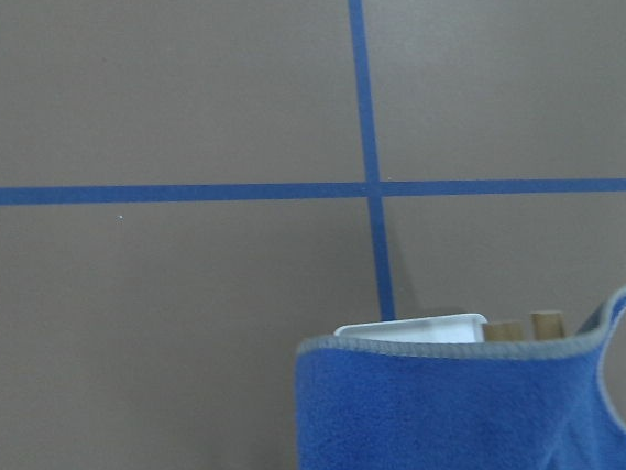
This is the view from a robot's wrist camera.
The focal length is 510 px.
The distance between the lens and the point at (351, 229) is thirty-two centimetres.
The depth of the point at (397, 362) is eighteen centimetres.
Of the pair the point at (119, 393) and the point at (355, 438), the one farther out is the point at (119, 393).
